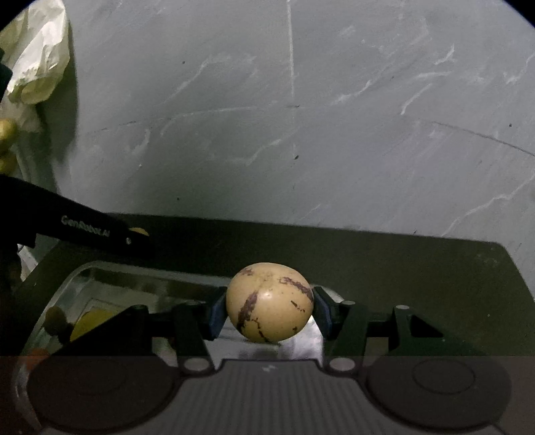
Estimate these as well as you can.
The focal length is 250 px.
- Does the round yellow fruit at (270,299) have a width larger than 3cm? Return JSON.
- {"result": true}
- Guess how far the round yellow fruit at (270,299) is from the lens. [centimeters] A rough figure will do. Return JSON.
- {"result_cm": 11}
